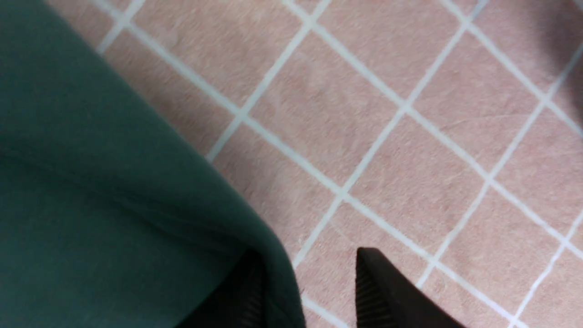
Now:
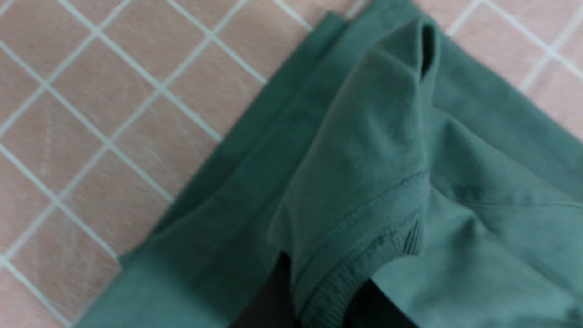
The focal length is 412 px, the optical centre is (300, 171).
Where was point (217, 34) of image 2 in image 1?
out of view
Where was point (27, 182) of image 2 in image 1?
out of view
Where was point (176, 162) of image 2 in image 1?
out of view
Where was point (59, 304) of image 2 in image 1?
out of view
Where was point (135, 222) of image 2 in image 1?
out of view
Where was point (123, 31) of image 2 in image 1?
out of view
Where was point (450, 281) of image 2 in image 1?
out of view
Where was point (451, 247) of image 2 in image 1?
out of view
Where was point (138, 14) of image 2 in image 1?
out of view
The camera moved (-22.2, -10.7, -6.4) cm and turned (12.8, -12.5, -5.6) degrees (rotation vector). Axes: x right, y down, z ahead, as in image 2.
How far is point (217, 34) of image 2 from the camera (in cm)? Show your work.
Same point in image 1: out of view, so can't triangulate
Depth by eye ≈ 23.0 cm
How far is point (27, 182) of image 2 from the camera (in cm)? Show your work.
Same point in image 1: out of view, so can't triangulate
Depth by eye ≈ 21.7 cm
